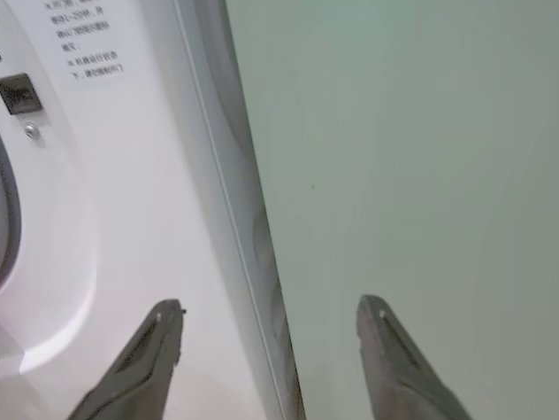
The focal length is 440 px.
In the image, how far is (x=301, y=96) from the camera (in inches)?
9.32

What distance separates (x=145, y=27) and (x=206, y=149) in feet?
0.240

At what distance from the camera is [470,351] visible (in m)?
0.336

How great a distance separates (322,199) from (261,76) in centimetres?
8.3

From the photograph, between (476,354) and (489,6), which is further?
(476,354)

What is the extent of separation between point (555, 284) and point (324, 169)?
181 mm

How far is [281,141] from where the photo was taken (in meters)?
0.251

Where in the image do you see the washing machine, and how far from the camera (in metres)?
(116, 213), 0.282 metres

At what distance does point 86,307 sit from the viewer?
338 mm

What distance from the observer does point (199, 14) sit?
0.742 feet

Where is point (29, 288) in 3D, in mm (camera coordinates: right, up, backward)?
(-216, -68, -360)

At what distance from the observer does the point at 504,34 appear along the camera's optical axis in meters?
0.215

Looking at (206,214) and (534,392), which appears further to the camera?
(534,392)

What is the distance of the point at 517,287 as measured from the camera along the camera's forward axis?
0.298 meters

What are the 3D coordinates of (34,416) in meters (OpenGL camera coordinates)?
(-0.266, -0.225, -0.441)

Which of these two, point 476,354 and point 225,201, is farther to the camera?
point 476,354

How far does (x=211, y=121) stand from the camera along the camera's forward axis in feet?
0.840

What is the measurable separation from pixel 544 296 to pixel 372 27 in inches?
8.67
